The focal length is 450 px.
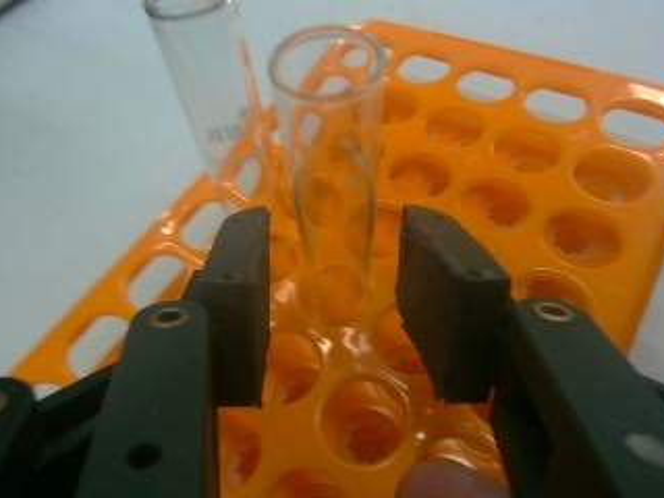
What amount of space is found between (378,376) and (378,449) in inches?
0.60

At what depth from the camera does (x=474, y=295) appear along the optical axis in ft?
0.238

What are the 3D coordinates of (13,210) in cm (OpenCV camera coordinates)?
(-15.8, -1.9, 21.2)

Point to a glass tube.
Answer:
(330, 175)

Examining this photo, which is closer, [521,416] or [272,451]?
[521,416]

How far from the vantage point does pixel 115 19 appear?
0.300 meters

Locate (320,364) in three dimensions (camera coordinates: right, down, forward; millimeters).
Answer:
(-3, 27, 106)

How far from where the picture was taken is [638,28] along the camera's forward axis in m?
0.233

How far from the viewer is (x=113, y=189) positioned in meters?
0.213

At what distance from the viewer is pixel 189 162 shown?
21.7cm

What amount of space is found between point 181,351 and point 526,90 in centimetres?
13.7

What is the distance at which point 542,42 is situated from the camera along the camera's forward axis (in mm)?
236

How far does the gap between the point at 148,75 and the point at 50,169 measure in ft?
0.262

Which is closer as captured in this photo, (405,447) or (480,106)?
(405,447)

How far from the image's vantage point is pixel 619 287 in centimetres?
10.9

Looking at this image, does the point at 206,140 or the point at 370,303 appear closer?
the point at 206,140

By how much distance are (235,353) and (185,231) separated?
0.421 ft

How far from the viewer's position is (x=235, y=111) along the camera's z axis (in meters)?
0.085
